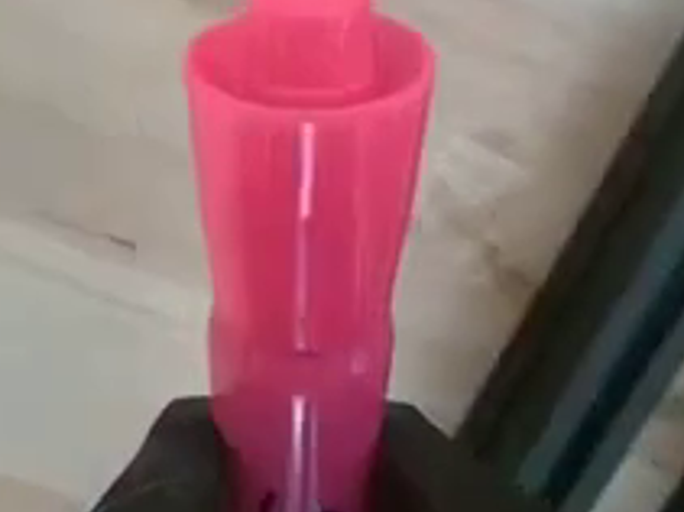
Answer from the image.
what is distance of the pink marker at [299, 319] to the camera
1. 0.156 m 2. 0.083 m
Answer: 2.
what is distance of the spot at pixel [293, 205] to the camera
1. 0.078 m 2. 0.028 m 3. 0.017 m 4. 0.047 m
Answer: 1.
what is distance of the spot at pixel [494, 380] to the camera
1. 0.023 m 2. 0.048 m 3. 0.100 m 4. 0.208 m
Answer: 4.
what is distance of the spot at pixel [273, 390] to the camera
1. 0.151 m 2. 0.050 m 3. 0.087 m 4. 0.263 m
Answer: 3.
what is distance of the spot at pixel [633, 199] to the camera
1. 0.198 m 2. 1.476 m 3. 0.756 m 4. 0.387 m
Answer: 1.
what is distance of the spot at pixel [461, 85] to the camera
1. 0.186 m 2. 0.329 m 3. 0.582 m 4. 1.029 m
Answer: 1.
